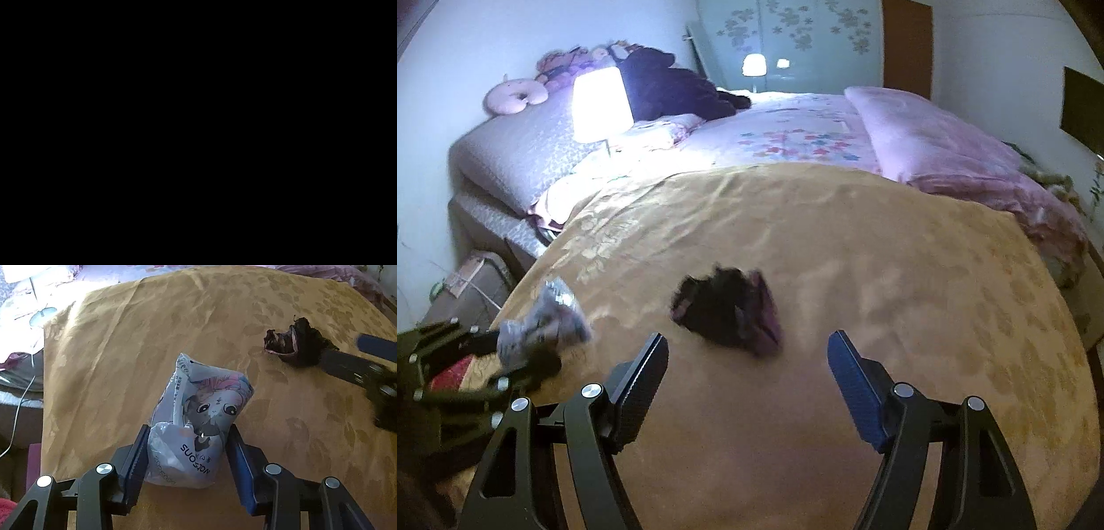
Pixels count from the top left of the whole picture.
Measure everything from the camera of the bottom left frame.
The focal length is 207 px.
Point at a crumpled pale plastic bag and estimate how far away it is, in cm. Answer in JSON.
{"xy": [207, 398], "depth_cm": 11.5}
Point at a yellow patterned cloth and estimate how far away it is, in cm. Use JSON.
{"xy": [187, 307], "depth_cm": 23.9}
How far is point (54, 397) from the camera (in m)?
0.16
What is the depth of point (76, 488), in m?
0.07
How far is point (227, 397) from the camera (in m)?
0.11
